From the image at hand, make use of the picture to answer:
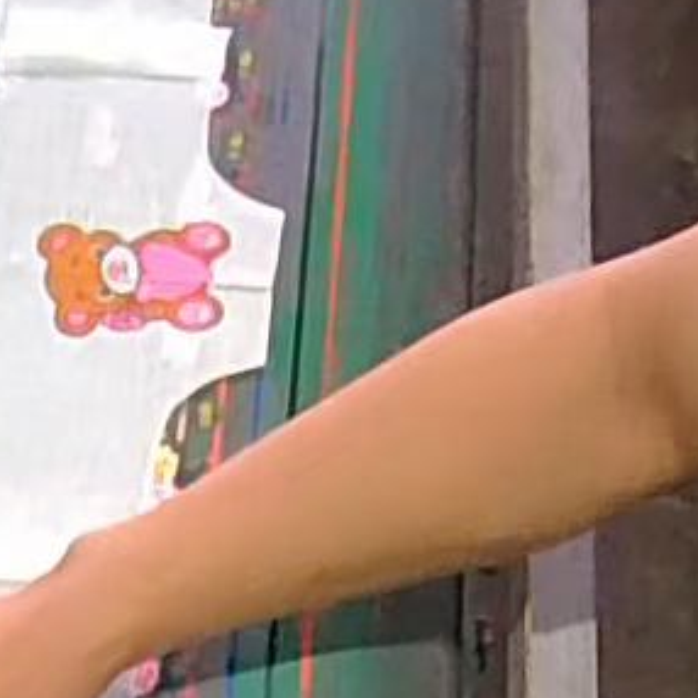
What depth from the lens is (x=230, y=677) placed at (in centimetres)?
59.7

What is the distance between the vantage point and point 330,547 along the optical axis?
516mm

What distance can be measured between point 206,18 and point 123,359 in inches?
7.94

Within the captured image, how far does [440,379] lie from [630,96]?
1.503 meters

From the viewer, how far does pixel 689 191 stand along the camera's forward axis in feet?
6.291

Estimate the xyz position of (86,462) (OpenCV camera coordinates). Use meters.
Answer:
(-0.114, 0.050, 0.648)

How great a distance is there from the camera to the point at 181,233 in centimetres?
71.1

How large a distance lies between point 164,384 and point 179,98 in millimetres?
163

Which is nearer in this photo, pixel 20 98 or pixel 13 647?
pixel 13 647

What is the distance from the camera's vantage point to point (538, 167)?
2.499 ft

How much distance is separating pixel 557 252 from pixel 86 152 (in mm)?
238

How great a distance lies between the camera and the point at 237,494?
521 millimetres

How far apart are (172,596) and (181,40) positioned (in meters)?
0.346

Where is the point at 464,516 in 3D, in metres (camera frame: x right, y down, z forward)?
(0.040, 0.057, 0.506)

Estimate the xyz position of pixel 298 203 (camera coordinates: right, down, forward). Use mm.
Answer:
(-24, -69, 726)

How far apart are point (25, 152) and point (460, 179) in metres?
0.213

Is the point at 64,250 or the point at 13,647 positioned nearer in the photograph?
the point at 13,647

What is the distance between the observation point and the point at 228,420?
66.3 cm

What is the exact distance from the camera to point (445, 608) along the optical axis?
604 millimetres

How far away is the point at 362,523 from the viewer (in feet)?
1.680
